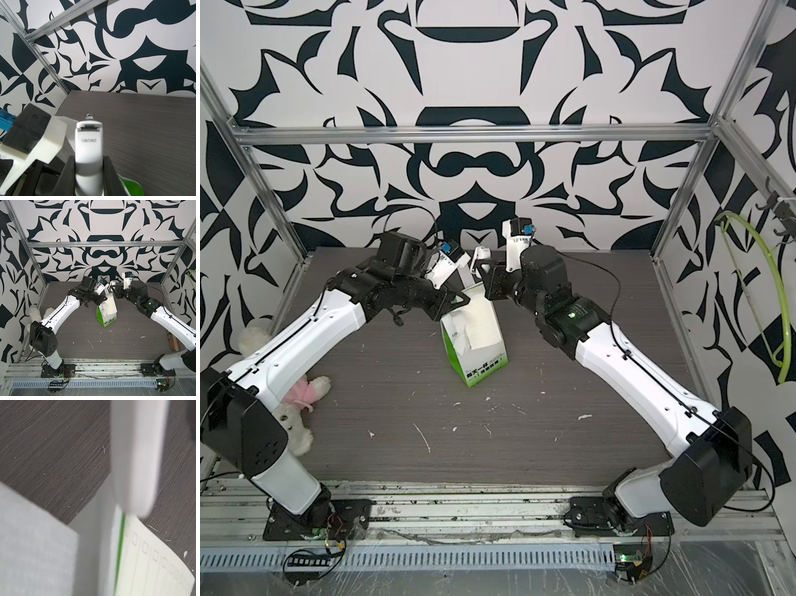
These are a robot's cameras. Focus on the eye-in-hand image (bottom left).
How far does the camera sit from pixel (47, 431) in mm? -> 413
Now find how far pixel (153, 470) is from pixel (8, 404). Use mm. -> 419
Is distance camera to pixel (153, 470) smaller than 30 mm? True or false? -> False.
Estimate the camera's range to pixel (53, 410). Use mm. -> 432
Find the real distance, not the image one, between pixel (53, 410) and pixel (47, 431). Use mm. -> 42
